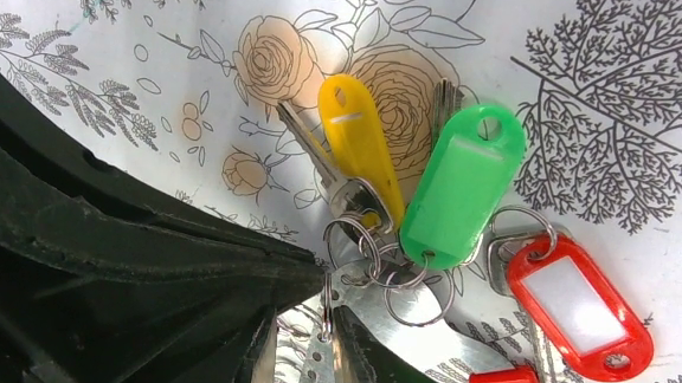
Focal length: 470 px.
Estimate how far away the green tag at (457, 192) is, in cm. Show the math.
Actual size ≈ 4.9 cm
Opposite edges: (422, 265), (501, 106)
Apparent size = sqrt((501 - 422)^2 + (265 - 106)^2) = 178 px
Depth = focal length * actual size / apparent size = 470 * 4.9 / 178 = 12.9 cm
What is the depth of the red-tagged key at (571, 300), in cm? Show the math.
Actual size ≈ 4.8 cm
Opposite edges: (528, 245), (631, 376)
Apparent size = sqrt((631 - 528)^2 + (376 - 245)^2) = 167 px
Depth = focal length * actual size / apparent size = 470 * 4.8 / 167 = 13.5 cm
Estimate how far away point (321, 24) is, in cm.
13.3
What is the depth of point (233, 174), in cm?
16.9
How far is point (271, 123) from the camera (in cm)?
15.3
